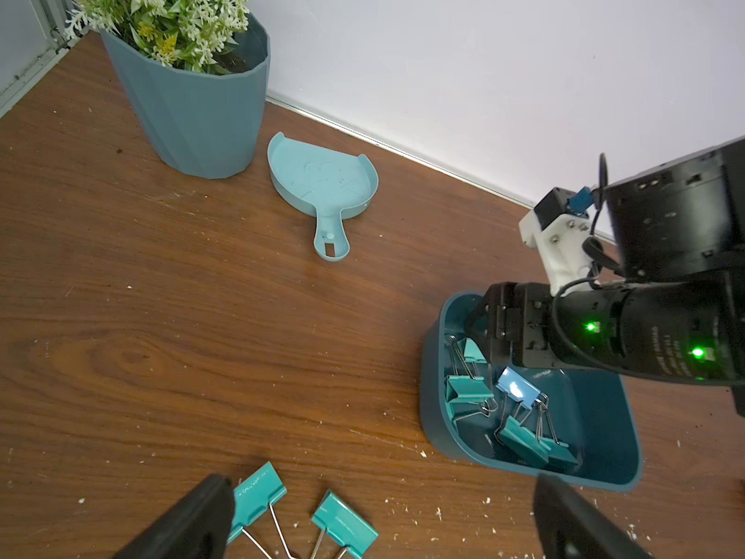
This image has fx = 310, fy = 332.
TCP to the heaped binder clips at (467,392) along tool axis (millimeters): 199
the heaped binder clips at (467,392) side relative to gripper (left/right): right
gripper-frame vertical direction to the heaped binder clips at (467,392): down
